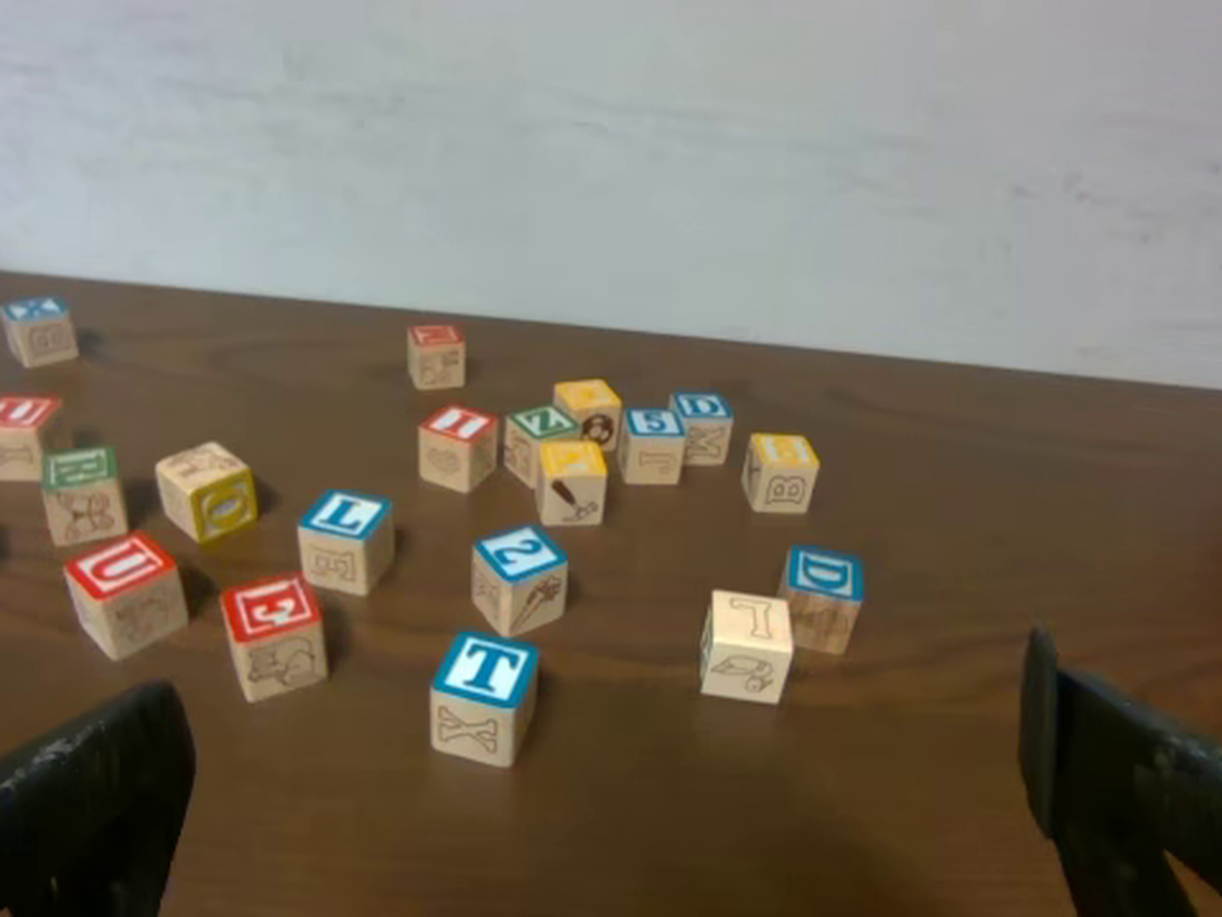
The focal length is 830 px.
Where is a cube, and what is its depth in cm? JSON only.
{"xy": [482, 699], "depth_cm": 27.2}
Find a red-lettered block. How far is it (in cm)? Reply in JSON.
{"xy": [271, 610], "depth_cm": 29.7}
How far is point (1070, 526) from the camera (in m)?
0.458
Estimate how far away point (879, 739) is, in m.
0.315
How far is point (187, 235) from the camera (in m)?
0.591
